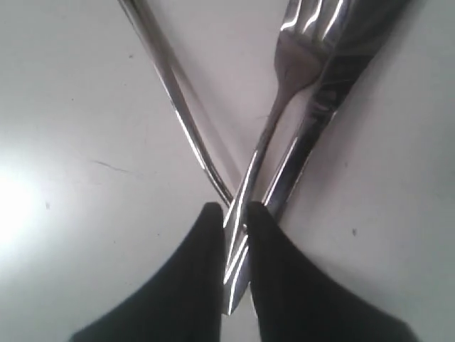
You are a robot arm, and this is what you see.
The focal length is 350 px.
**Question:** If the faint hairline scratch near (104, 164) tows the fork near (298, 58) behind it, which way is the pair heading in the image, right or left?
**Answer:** left

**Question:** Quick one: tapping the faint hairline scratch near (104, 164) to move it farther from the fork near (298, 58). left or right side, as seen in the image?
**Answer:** right

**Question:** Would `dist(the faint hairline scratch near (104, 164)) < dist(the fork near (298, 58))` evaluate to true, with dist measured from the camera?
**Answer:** no

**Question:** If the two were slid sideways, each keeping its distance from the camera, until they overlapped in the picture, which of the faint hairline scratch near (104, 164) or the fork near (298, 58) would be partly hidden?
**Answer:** the faint hairline scratch

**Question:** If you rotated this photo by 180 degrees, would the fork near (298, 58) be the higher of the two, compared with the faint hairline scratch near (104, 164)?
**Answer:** no

